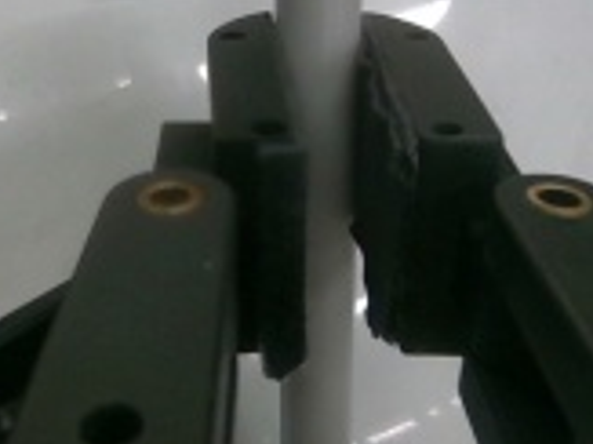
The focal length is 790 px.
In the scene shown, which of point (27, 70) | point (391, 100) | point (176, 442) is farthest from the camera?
point (27, 70)

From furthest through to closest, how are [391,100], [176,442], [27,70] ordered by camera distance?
[27,70] > [391,100] > [176,442]

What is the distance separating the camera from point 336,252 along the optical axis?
0.107 m

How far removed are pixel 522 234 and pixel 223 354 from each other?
3.0 centimetres

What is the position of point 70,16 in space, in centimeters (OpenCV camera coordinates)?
(-3.5, -3.2, 11.9)

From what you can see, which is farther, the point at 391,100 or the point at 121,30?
the point at 121,30

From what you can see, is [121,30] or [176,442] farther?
[121,30]

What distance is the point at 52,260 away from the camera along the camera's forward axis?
0.391 ft

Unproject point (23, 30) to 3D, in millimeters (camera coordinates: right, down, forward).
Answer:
(-42, -29, 117)

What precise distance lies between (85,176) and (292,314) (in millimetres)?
49

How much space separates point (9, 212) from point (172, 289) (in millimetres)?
60

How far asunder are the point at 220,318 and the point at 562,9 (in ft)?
0.407

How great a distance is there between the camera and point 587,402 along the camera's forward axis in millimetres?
62

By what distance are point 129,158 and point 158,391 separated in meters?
0.072

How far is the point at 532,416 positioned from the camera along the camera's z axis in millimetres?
77

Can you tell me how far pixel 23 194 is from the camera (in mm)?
117

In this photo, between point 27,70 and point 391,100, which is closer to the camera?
point 391,100

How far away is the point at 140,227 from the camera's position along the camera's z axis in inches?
2.89

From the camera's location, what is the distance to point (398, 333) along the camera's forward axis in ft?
0.297

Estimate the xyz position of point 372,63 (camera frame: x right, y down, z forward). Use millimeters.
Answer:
(10, -20, 99)

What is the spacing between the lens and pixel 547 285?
0.069 m

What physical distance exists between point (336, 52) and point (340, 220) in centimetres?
2.2

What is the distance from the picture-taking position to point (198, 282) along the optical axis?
67 mm
